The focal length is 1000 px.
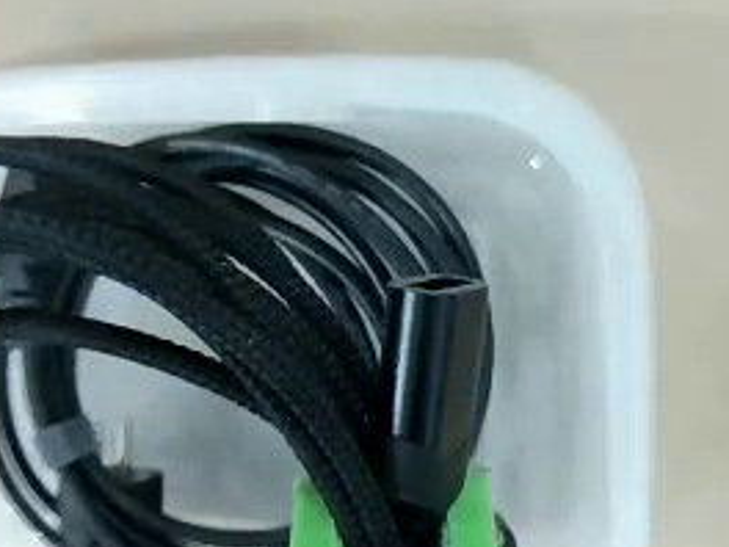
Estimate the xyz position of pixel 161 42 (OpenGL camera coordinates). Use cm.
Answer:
(-6.8, 7.7, -32.5)

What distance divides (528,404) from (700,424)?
0.185ft

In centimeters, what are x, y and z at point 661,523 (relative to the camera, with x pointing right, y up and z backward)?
(9.7, -8.2, -31.1)

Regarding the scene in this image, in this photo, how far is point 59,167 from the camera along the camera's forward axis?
0.468 ft

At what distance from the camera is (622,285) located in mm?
188

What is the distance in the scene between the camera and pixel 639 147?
288 mm

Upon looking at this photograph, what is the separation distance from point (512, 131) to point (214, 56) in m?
0.154

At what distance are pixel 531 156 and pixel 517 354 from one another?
0.368ft

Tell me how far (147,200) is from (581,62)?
0.600ft

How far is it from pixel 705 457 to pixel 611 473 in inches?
4.86

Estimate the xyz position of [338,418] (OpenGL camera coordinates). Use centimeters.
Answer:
(-0.4, -2.0, -13.4)

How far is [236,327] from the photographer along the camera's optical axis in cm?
13.3

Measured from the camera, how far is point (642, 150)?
11.36 inches

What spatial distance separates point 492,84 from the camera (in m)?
0.188

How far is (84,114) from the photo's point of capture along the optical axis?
216 mm

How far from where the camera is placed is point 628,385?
191mm

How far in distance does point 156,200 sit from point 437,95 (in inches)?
2.90

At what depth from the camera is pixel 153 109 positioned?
21.1cm
